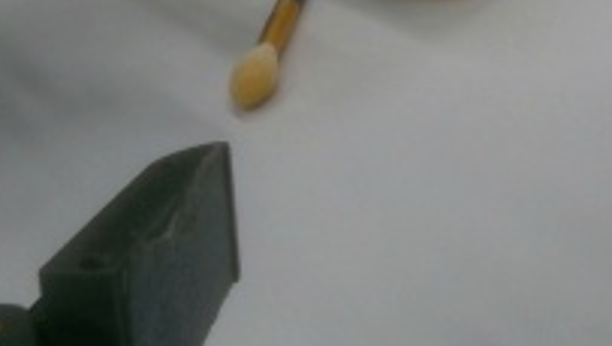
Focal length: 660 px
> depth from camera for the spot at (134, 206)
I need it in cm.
~8.3cm
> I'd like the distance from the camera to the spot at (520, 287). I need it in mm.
~205mm
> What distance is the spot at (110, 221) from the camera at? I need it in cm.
~8.0cm
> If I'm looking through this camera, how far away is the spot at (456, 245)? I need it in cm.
~22.3cm
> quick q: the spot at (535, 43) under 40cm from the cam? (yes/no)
Yes
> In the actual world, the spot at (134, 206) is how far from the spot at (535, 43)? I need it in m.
~0.250m
